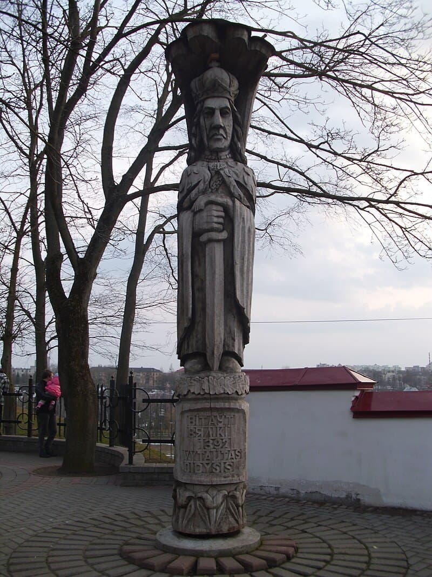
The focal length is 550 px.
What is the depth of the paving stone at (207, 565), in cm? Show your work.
Endpoints: (196, 566), (216, 566)
Physical size: about 13.8 cm
Size in pixels = 216 - 196 = 20 px
Distance from the camera = focal length * physical size / size in pixels = 550 * 13.8 / 20 = 379.5 cm
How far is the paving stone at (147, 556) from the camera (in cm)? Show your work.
Endpoints: (127, 559), (164, 553)
Physical size: about 27.9 cm
Size in pixels = sqrt((164 - 127)^2 + (559 - 553)^2) = 37 px
Distance from the camera = focal length * physical size / size in pixels = 550 * 27.9 / 37 = 414.7 cm
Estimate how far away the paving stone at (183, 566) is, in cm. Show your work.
Endpoints: (167, 565), (194, 567)
Physical size: about 18.5 cm
Size in pixels = sqrt((194 - 167)^2 + (567 - 565)^2) = 27 px
Distance from the camera = focal length * physical size / size in pixels = 550 * 18.5 / 27 = 376.9 cm
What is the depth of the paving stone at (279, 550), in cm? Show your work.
Endpoints: (258, 550), (296, 551)
Physical size: about 28.7 cm
Size in pixels = sqrt((296 - 258)^2 + (551 - 550)^2) = 38 px
Distance from the camera = focal length * physical size / size in pixels = 550 * 28.7 / 38 = 415.4 cm
